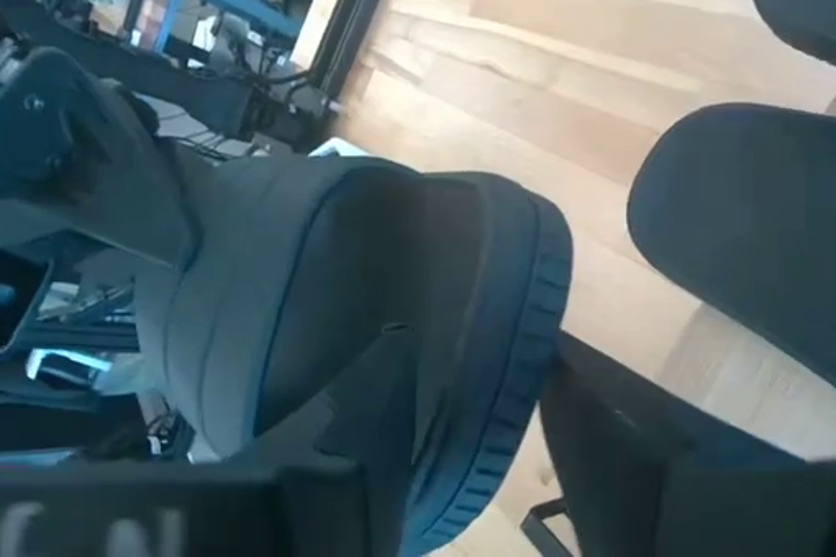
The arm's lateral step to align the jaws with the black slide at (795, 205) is 11.1 centimetres to the right.
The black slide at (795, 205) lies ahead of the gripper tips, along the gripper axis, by 7.7 centimetres.
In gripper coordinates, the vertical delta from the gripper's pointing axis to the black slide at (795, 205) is 1.0 centimetres up.
